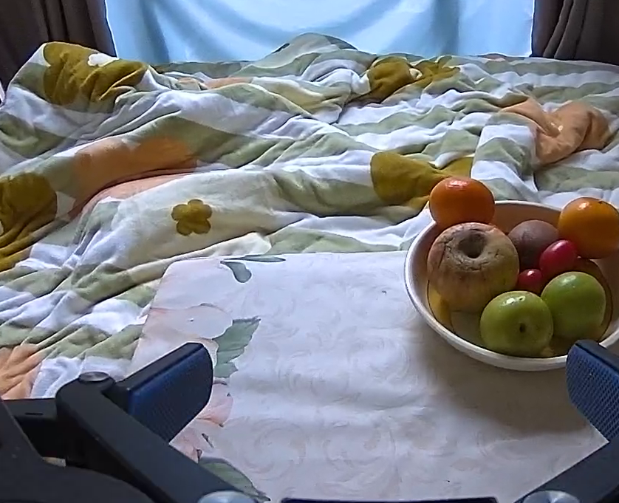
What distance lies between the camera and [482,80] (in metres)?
1.164

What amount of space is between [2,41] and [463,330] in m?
1.596

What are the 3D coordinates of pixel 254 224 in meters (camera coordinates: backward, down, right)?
(-0.855, -0.042, -0.086)

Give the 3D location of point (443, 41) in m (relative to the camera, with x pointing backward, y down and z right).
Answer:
(-1.534, -0.629, 0.391)

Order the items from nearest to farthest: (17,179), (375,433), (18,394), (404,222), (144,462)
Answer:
1. (144,462)
2. (375,433)
3. (18,394)
4. (404,222)
5. (17,179)

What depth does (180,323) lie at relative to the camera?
1.532 feet

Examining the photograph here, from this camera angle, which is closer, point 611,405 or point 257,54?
point 611,405

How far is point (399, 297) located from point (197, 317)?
0.175 metres

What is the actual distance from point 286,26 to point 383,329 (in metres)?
1.322

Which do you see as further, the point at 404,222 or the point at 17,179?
the point at 17,179

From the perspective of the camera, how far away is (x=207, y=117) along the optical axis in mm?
994

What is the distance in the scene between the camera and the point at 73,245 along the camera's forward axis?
89.3 centimetres

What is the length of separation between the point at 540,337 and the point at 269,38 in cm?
141.5

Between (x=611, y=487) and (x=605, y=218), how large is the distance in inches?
15.70

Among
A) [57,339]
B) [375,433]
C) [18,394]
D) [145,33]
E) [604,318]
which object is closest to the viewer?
[375,433]

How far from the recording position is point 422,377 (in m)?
0.394

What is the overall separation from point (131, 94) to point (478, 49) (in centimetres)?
105.3

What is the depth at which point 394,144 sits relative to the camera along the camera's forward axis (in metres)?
1.023

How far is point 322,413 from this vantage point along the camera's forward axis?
381mm

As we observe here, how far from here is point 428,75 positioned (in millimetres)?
1233

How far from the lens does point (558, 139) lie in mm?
935

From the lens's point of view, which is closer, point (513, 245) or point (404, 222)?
point (513, 245)

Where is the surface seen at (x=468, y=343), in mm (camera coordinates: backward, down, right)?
(-370, 65, 109)
